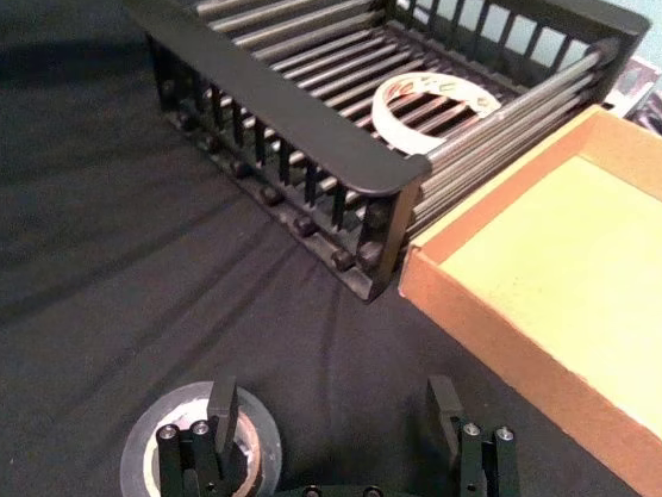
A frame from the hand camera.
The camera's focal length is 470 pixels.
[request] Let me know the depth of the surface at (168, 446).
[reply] ~15 cm
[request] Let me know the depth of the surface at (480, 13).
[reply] ~36 cm
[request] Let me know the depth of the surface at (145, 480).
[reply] ~17 cm
